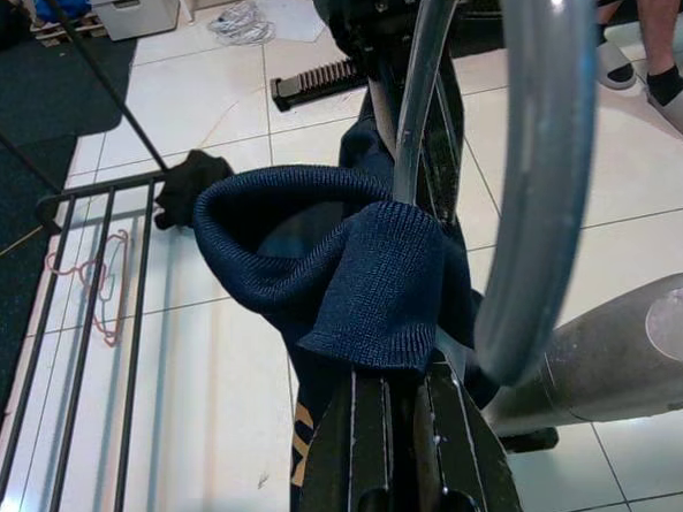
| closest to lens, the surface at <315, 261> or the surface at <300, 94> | the surface at <315, 261> |
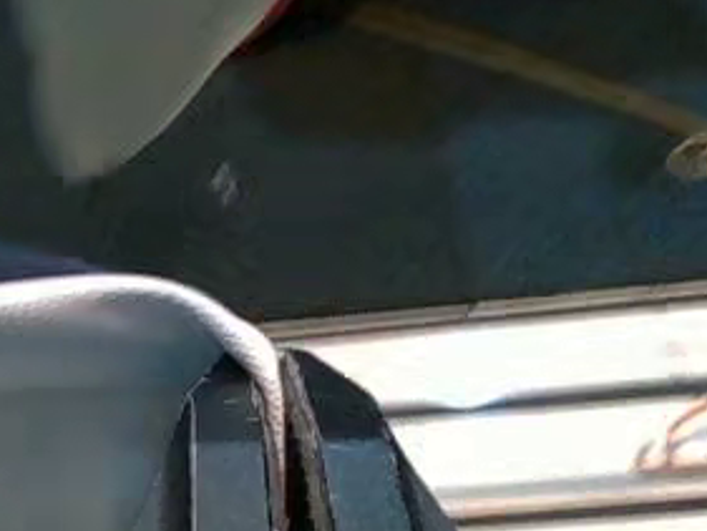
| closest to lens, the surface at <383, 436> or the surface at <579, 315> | the surface at <383, 436> |
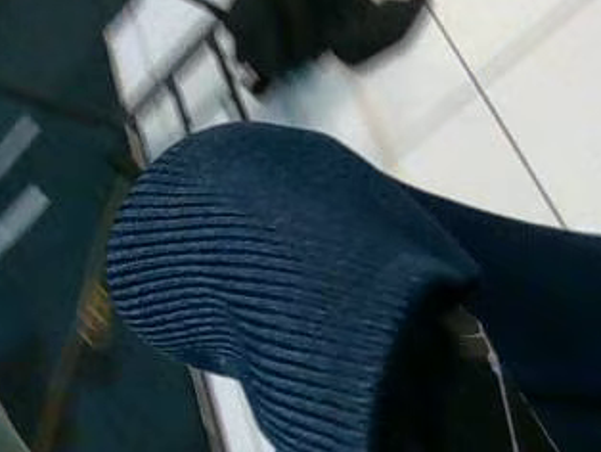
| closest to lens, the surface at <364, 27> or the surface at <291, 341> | the surface at <291, 341> |
